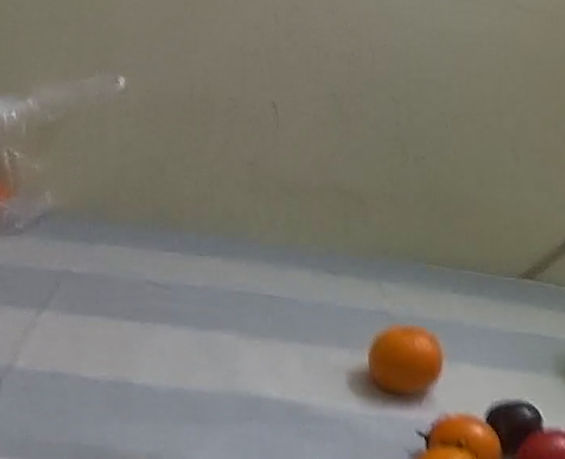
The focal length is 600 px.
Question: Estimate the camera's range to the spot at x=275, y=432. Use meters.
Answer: 0.249 meters

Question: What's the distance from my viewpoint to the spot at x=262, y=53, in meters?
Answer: 0.457 meters

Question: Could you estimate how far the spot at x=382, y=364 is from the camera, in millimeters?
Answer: 286 millimeters

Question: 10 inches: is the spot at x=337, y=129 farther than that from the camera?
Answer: Yes

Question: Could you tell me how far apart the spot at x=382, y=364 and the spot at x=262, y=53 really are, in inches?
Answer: 10.9 inches

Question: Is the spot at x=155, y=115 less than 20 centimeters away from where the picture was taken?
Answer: No

